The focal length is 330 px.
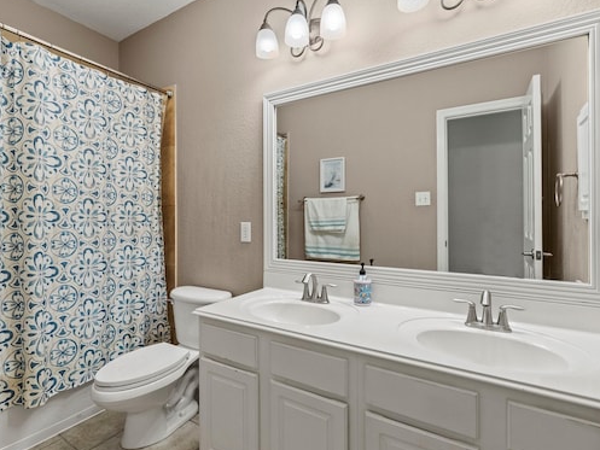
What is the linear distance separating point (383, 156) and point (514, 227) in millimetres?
613

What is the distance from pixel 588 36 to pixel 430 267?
99 centimetres

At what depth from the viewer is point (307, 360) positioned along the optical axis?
1.16 m

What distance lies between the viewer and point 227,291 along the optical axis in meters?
2.07

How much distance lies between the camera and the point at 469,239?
53.3 inches

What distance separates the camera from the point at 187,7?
225 centimetres

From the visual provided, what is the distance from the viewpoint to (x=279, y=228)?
184 centimetres

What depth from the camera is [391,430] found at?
1001 mm

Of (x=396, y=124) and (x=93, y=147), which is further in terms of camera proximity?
(x=93, y=147)

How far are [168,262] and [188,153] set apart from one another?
0.78 metres

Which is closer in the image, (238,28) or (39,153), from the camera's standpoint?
(39,153)

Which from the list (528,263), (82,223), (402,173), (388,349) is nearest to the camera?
(388,349)

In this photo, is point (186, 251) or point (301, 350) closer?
point (301, 350)

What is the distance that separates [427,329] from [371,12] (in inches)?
57.0

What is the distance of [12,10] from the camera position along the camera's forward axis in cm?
208

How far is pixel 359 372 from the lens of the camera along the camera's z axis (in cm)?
106

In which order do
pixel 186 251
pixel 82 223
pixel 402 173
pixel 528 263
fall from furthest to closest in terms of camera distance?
1. pixel 186 251
2. pixel 82 223
3. pixel 402 173
4. pixel 528 263

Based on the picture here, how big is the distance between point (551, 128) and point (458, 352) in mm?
895

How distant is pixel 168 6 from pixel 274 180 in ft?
5.04

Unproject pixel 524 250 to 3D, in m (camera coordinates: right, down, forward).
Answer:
(0.86, 0.10, 1.25)

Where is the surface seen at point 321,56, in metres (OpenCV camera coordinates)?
(0.11, -0.88, 1.70)

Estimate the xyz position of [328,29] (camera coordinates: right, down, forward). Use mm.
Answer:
(138, -932, 1555)

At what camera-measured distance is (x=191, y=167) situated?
2237mm
